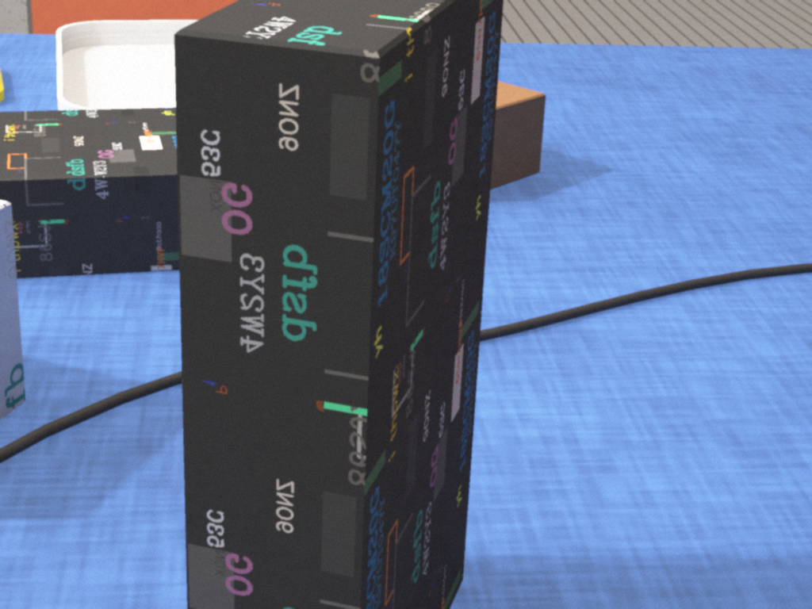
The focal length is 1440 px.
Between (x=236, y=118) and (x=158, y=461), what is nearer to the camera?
(x=236, y=118)

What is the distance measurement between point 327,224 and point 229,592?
8.1cm

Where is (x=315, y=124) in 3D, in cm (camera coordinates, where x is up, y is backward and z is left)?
(3.0, -23.7, 1.5)

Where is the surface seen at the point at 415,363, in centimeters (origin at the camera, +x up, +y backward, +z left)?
(-1.2, -28.5, -0.2)

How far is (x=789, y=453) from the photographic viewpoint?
0.446 m

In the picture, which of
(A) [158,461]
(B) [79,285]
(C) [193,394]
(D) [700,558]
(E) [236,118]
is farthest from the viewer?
(B) [79,285]

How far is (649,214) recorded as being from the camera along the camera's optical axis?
0.639m

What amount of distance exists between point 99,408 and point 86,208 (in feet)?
0.383

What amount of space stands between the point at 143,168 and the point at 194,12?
3035 mm

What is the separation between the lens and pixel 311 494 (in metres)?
0.266

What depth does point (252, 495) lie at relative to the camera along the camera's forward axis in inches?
10.61

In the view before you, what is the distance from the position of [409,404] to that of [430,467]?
33 millimetres

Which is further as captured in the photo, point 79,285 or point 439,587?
point 79,285

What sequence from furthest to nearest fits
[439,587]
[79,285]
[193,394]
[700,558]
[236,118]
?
[79,285]
[700,558]
[439,587]
[193,394]
[236,118]

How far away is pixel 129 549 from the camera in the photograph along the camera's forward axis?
38.3 centimetres

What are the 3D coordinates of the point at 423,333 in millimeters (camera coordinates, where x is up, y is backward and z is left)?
(-6, -289, -4)

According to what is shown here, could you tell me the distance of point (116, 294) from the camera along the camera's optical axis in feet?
1.754

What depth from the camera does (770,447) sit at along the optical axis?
0.449 metres

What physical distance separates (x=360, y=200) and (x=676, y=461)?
227 millimetres

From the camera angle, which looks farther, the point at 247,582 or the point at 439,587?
the point at 439,587

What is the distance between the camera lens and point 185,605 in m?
0.361

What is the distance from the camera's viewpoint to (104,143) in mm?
569

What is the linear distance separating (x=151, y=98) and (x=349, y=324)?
540 millimetres
